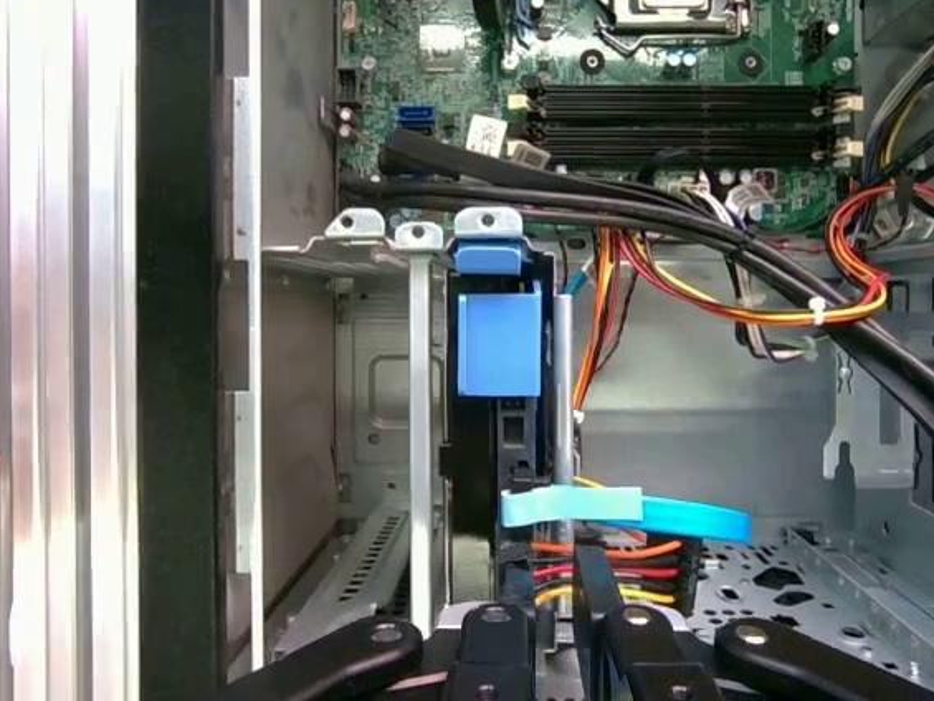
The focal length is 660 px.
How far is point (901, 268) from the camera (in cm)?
27.1
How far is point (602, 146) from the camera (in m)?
0.299
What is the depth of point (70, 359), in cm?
32.6
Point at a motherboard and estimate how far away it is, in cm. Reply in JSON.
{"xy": [586, 40], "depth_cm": 30.7}
